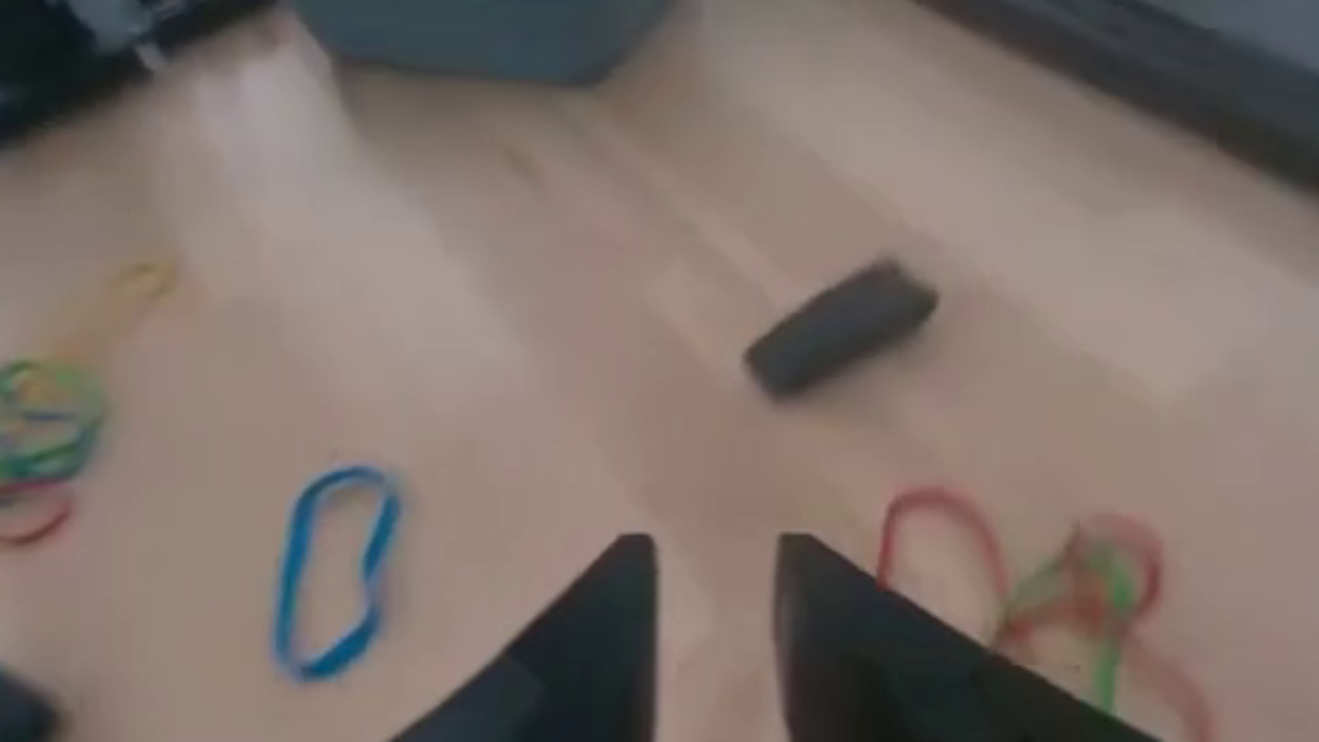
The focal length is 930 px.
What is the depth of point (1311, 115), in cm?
30.4
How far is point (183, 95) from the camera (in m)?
0.502
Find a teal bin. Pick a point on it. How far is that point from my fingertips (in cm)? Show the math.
Where the fingertips would meet: pixel (713, 603), depth: about 10.9 cm
Teal bin: pixel (572, 4), depth: about 38.8 cm
Forward = object depth - fingertip depth = 38.8 - 10.9 = 27.9 cm
Right of the fingertips: about -3.2 cm
Down from the fingertips: about -20.4 cm
Total distance = sqrt(forward^2 + right^2 + down^2) = sqrt(27.9^2 + (-3.2)^2 + (-20.4)^2) = 34.7 cm
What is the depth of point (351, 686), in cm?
26.3
